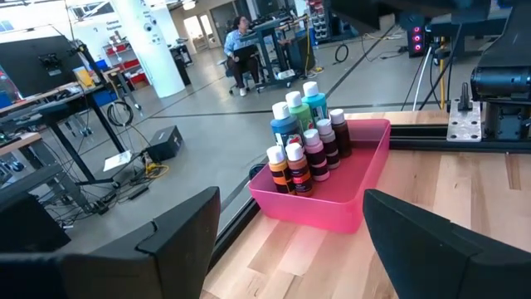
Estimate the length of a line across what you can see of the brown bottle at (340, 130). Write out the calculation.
True size ≈ 10.0 cm
Edges: (335, 110), (347, 156)
Size in pixels = √((347 - 335)² + (156 - 110)²) = 48 px
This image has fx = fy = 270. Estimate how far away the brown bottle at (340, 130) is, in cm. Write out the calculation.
Distance = focal length · true size / size in pixels = 270 · 10.0 / 48 = 56.2 cm
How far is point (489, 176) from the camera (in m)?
0.407
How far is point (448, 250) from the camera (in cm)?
6.3
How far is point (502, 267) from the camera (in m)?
0.050
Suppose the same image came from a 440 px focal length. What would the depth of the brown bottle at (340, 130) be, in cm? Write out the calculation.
Distance = focal length · true size / size in pixels = 440 · 10.0 / 48 = 91.7 cm
